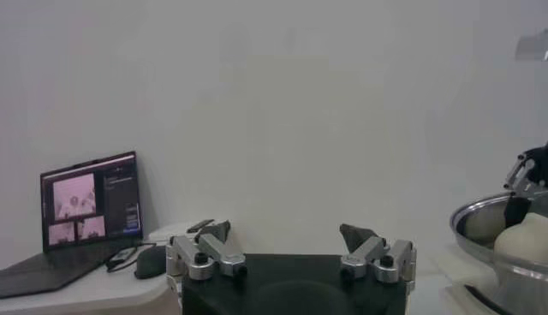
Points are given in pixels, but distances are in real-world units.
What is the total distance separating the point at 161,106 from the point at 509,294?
82.6 centimetres

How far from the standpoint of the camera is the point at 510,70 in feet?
1.987

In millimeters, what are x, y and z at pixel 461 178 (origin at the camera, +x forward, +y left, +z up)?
(643, -428, -45)

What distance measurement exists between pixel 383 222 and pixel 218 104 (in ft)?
1.716

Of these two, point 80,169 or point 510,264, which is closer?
point 510,264

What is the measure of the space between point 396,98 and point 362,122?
3.75 inches

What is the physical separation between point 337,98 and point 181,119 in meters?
0.432

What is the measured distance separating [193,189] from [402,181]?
21.72 inches

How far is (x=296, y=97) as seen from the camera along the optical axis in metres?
0.721

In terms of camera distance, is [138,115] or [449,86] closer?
[449,86]

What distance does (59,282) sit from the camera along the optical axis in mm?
560

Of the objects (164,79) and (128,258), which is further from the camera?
(164,79)

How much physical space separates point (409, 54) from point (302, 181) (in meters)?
0.397

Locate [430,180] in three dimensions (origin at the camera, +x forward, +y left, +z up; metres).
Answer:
(0.659, -0.365, -0.050)

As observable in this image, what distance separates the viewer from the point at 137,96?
82.6cm

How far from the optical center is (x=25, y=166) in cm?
92.8

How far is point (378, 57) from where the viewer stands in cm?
67.1

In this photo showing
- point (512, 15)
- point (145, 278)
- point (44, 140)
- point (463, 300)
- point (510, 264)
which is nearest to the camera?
point (510, 264)

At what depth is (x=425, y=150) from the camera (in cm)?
65.8

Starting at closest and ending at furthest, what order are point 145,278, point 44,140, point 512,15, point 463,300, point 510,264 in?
point 510,264 < point 463,300 < point 145,278 < point 512,15 < point 44,140

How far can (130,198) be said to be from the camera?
2.635 ft

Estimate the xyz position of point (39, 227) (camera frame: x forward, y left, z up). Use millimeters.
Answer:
(913, 772, -224)

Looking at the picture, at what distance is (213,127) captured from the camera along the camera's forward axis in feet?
2.545
